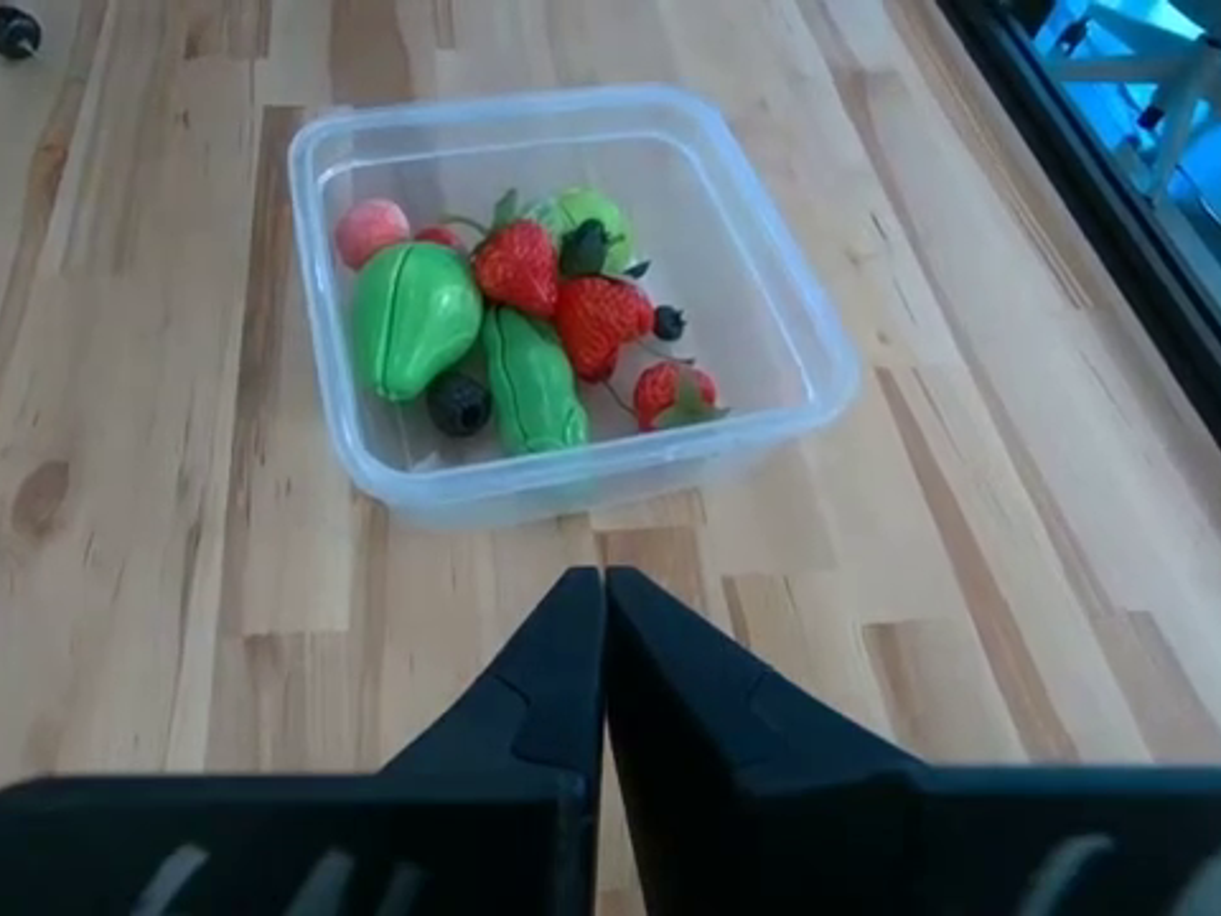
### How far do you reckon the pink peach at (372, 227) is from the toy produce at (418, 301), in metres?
Straight line: 0.043 m.

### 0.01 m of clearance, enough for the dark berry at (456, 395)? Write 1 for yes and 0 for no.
0

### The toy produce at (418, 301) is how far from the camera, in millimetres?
Approximately 302 mm.

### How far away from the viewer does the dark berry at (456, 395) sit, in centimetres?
About 31.6 cm.

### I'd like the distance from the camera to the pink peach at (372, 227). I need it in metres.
Around 0.322 m.

